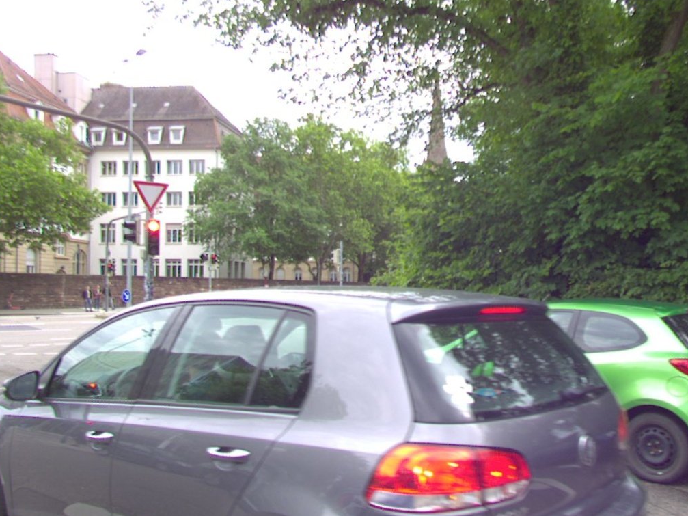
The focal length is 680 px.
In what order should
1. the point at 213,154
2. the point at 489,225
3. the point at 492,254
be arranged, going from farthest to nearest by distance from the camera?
1. the point at 213,154
2. the point at 492,254
3. the point at 489,225

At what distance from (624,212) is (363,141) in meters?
69.6

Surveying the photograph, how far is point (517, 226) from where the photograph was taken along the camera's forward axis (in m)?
11.1

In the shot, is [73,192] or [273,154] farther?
[273,154]

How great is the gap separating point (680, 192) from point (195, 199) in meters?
59.1

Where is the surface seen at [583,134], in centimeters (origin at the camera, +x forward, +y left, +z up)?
(1114, -401, 200)

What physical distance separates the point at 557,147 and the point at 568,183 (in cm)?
158

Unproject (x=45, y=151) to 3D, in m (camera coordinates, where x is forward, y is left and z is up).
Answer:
(47.89, 20.01, 6.94)

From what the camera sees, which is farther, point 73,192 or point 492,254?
point 73,192

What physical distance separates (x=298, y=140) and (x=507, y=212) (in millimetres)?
55191

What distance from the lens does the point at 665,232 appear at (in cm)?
929

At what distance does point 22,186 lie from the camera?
40567 mm

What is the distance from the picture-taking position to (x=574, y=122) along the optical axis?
9550 mm

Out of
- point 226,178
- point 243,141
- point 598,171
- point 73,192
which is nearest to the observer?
point 598,171

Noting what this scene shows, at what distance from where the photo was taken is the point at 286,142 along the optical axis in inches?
2475

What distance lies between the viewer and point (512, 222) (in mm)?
10954

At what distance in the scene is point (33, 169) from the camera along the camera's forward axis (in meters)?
41.8

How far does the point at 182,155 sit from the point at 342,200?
59.6 feet

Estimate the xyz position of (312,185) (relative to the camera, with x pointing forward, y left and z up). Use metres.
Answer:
(67.82, 2.97, 6.94)

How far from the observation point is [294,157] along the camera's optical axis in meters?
64.2

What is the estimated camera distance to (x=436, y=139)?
47.7 ft

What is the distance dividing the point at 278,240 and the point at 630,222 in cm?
5221
